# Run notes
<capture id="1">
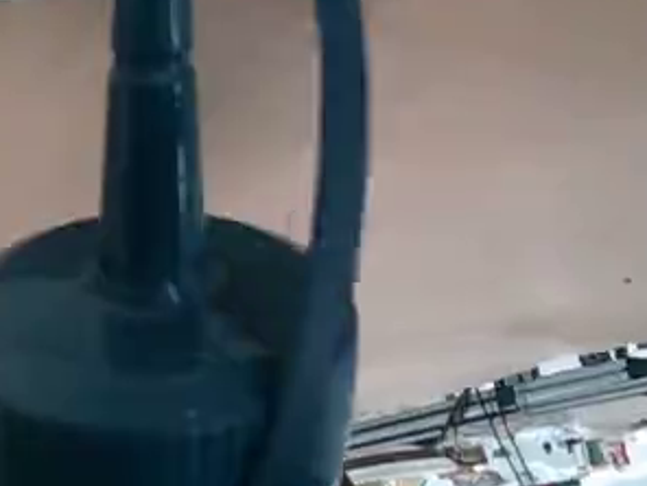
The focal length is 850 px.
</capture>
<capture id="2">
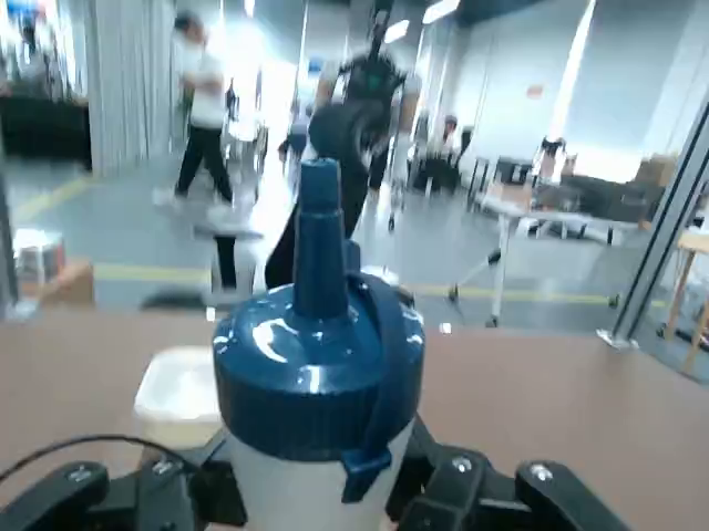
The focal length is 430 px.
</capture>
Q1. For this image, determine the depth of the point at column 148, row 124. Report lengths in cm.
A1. The distance from the camera to the point at column 148, row 124 is 617.0 centimetres.

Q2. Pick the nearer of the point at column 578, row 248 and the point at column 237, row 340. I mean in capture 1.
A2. Comparing the point at column 578, row 248 and the point at column 237, row 340, the smaller distance from the camera belongs to the point at column 237, row 340.

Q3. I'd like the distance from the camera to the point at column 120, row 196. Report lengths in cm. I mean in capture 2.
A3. The point at column 120, row 196 lies at roughly 434.3 centimetres from the camera.

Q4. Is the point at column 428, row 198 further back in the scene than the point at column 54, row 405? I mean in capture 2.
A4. yep

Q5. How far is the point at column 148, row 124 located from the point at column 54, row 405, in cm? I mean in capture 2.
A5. Taking depth into account, the point at column 148, row 124 and the point at column 54, row 405 are 666.7 centimetres apart.

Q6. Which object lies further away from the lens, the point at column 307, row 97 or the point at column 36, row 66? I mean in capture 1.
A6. Comparing the point at column 307, row 97 with the point at column 36, row 66, the object at greater depth is the point at column 307, row 97.

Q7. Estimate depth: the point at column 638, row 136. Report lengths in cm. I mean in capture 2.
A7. The estimated depth of the point at column 638, row 136 from the camera is 432.3 centimetres.

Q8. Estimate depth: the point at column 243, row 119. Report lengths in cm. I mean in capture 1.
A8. In camera coordinates, the point at column 243, row 119 has a depth of 24.5 centimetres.

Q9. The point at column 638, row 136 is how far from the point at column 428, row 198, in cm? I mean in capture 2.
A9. The straight-line distance between the point at column 428, row 198 and the point at column 638, row 136 is 257.1 centimetres.

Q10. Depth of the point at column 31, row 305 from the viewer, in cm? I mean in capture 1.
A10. The estimated depth of the point at column 31, row 305 from the camera is 9.5 centimetres.

